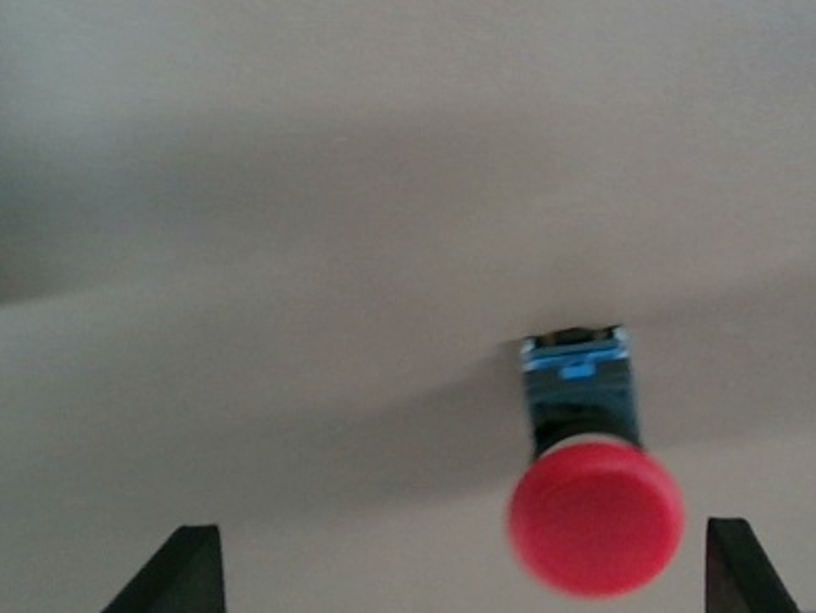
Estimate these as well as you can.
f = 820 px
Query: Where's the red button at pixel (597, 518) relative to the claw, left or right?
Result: Right
